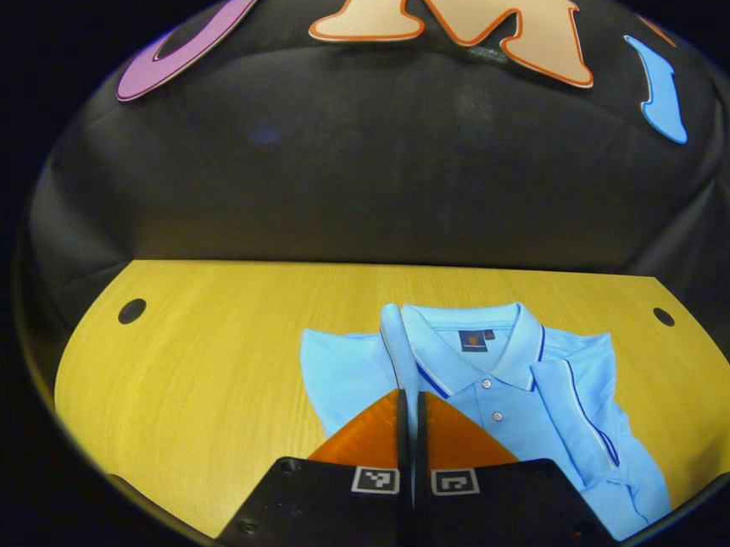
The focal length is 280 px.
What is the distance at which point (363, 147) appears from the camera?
10.06 inches

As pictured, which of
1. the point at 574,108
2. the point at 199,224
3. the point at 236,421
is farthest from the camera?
the point at 199,224

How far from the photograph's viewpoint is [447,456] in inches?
2.81

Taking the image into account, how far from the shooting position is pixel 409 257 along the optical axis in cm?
34.8

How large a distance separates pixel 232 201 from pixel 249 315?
0.503ft

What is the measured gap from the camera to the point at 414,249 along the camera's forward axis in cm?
33.9

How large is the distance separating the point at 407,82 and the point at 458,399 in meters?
0.334

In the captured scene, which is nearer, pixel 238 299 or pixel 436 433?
pixel 436 433

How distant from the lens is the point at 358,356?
0.702ft

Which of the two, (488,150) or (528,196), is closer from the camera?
(488,150)

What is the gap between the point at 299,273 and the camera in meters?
0.334

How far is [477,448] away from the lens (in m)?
0.074

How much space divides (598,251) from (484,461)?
43.2 centimetres

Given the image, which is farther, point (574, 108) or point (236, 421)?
point (574, 108)

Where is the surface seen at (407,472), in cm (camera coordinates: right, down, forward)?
(1.0, 7.2, 6.4)

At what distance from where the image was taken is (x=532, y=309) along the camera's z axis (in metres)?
0.273

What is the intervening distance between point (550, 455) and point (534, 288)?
0.250 m

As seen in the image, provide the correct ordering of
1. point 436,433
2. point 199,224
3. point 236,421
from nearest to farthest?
point 436,433 < point 236,421 < point 199,224

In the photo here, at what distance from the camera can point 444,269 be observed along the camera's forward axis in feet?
1.139

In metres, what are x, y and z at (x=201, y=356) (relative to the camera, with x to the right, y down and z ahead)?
(-0.162, 0.085, 0.216)

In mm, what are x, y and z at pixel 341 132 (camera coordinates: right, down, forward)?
(-31, -163, 244)

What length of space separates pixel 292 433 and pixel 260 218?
0.262 m

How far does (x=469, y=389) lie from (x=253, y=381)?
18.0cm
